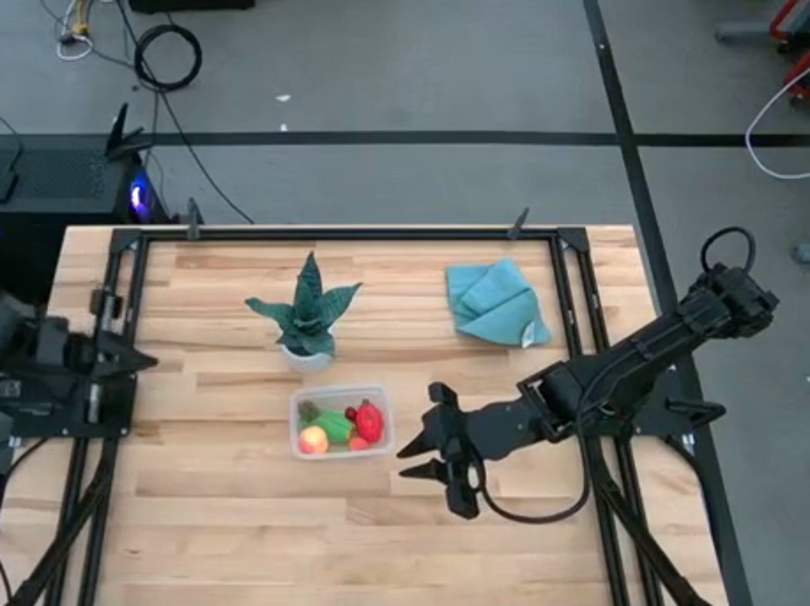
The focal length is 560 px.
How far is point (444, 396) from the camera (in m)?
0.766
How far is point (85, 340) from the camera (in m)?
0.745
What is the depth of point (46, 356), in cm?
68.1
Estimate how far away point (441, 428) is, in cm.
67.7
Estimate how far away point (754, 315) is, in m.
0.675
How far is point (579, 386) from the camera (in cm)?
65.9
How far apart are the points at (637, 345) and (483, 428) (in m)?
0.211
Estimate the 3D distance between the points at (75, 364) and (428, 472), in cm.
48.2
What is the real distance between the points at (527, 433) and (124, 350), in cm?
51.2
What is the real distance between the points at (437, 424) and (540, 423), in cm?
11.8
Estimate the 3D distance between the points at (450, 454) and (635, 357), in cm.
24.4
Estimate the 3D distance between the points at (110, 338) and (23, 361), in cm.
11.9
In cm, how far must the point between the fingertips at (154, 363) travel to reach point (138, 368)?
2.1
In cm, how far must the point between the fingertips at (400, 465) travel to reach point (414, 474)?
3.6
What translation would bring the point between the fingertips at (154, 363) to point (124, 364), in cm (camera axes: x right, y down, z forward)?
-3.7, 0.2, -0.6
